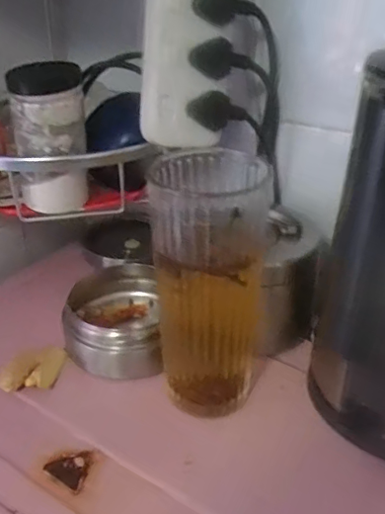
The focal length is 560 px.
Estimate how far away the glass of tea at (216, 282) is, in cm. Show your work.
Edges: (209, 147), (209, 417)
True span ≈ 20.2 cm
Apparent span = 417 - 147 = 270 px
Distance = focal length * true span / apparent span = 560 * 20.2 / 270 = 41.9 cm
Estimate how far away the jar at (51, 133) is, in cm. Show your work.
Edges: (41, 62), (58, 214)
True span ≈ 14.0 cm
Apparent span = sqrt((58 - 41)^2 + (214 - 62)^2) = 153 px
Distance = focal length * true span / apparent span = 560 * 14.0 / 153 = 51.2 cm
